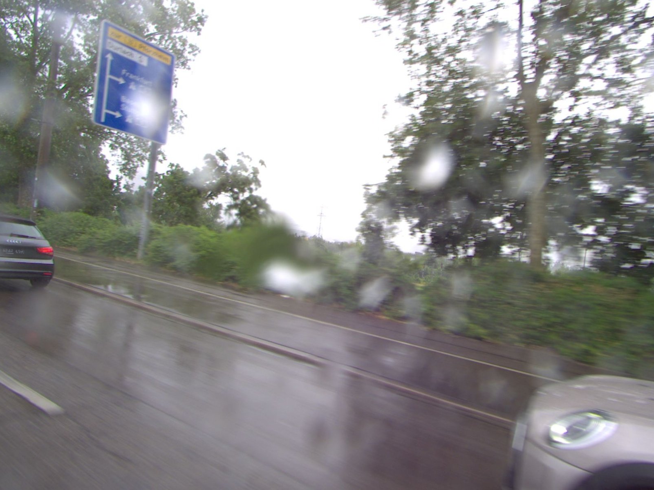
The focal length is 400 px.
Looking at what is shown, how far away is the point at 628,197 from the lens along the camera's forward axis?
9076 millimetres

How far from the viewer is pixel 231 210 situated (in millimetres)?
24993

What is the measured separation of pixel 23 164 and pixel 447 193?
24.0 m

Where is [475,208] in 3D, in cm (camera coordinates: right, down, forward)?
(415, -100, 1107)

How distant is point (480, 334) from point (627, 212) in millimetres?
4511

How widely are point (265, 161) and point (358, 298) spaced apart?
18.6 m

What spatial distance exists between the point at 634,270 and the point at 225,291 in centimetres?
1053

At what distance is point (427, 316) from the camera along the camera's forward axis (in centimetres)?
914

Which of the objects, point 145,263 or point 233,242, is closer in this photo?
point 233,242

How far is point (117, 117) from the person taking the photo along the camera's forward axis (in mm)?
14696

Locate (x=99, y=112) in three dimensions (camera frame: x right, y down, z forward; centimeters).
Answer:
(-763, -428, 1427)

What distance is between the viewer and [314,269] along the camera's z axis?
11.7 m

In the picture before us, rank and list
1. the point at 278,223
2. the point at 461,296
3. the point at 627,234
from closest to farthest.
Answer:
the point at 461,296 → the point at 627,234 → the point at 278,223

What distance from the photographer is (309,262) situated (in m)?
12.4

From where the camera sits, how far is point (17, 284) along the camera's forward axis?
7670 mm

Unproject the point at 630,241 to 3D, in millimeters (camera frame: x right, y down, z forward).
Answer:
(7612, -88, 9648)

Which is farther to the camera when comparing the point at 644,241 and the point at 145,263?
the point at 145,263

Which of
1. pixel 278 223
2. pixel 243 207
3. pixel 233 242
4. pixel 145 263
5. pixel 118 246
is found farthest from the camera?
pixel 243 207

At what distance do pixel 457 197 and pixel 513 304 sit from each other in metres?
3.49

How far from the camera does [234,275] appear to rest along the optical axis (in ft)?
41.2

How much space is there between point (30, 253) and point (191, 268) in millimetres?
6023

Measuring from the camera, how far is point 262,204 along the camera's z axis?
25.7 m

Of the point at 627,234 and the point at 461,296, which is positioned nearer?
the point at 461,296
